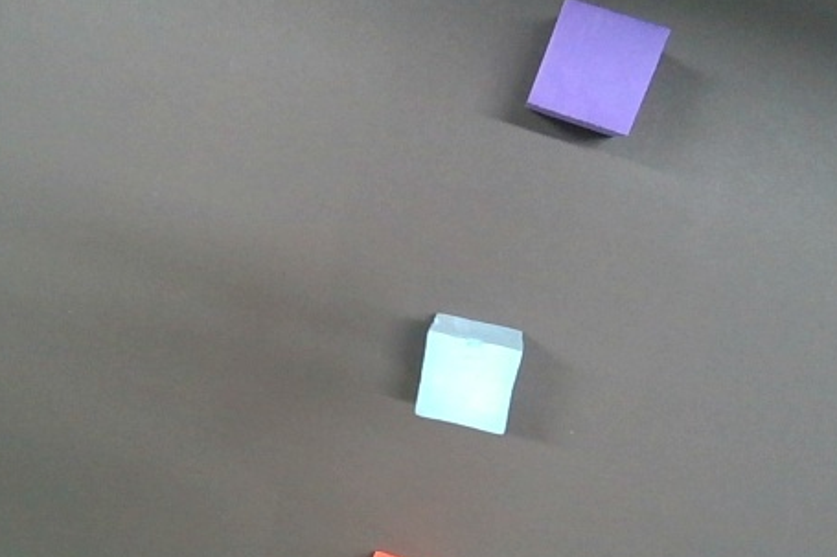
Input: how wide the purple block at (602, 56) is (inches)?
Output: Around 2.4 inches.
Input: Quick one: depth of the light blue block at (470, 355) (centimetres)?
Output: Around 45.5 centimetres.
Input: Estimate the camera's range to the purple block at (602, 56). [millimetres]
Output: Around 400 millimetres.
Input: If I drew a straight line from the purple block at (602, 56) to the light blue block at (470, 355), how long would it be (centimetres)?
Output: Around 19.1 centimetres.
